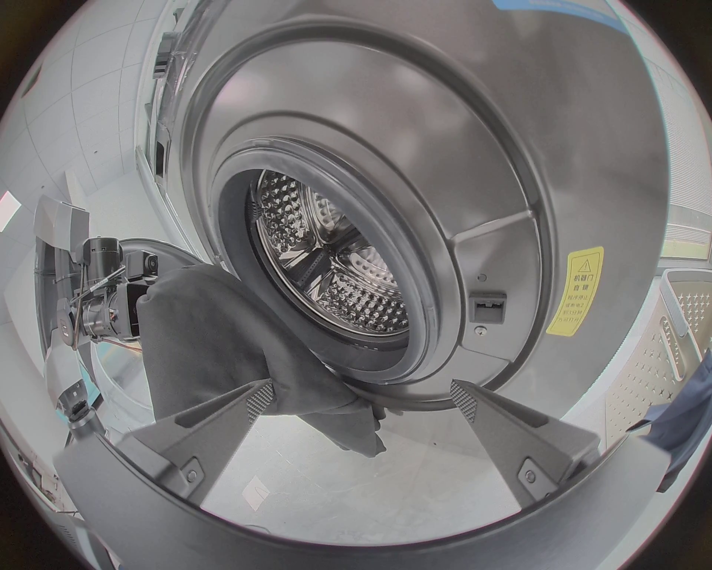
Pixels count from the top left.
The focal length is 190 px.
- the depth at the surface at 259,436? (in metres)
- 0.434 metres
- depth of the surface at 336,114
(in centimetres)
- 7.9 centimetres
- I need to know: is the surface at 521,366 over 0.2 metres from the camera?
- no
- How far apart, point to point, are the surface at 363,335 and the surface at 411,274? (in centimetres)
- 24.1 centimetres
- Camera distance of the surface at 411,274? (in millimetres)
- 112 millimetres
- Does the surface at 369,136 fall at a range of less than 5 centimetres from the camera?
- no
